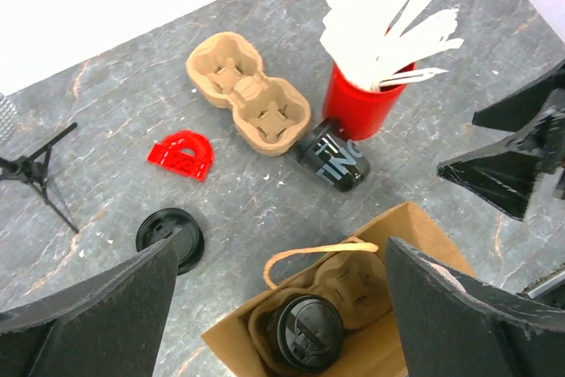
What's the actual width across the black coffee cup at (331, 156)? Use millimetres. Approximately 72 mm.
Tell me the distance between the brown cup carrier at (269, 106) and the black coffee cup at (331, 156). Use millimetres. Approximately 141 mm.
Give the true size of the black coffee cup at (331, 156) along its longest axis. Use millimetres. Approximately 104 mm.
